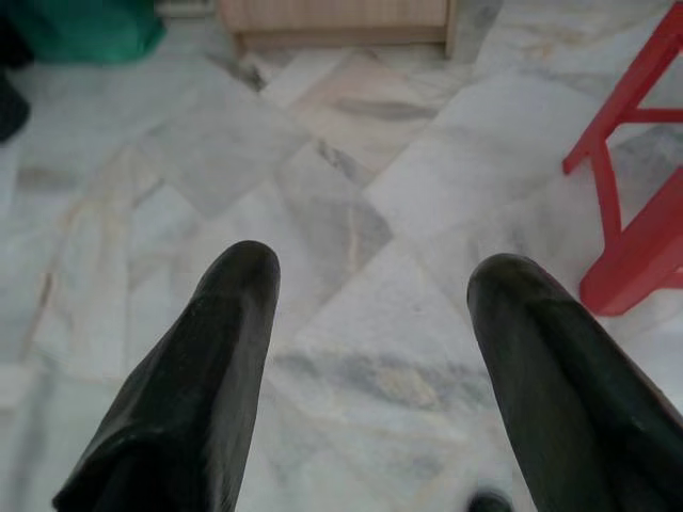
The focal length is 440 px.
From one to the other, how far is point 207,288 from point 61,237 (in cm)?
111.2

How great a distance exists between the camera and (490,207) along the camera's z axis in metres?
0.871

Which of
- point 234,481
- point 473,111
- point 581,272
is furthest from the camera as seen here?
point 473,111

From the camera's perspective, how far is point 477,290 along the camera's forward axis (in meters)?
0.088

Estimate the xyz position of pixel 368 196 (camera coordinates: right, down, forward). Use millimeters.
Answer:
(50, -124, 918)

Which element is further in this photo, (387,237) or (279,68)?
(279,68)

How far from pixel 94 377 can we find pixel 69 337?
0.110 m

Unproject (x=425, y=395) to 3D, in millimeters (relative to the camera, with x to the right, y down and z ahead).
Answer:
(133, 232, 715)

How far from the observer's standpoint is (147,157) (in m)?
1.065

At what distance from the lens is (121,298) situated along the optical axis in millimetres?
897

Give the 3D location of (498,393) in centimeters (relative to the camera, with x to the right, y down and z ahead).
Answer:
(3.6, 3.2, 10.1)

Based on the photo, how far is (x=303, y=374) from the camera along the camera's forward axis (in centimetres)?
76.1

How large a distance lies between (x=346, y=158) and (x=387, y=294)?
34.3 centimetres

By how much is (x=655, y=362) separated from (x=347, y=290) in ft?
1.724

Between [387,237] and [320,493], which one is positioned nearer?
[320,493]

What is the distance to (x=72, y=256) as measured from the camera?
96.3 cm

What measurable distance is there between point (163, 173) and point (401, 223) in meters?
0.586

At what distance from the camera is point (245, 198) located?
959 millimetres

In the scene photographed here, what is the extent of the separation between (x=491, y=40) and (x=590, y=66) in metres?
0.244

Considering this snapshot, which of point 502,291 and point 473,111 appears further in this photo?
point 473,111

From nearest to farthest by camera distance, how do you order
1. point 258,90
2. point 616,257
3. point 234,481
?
1. point 234,481
2. point 616,257
3. point 258,90

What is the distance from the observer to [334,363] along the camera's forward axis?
76.3 centimetres

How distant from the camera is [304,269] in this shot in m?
0.860
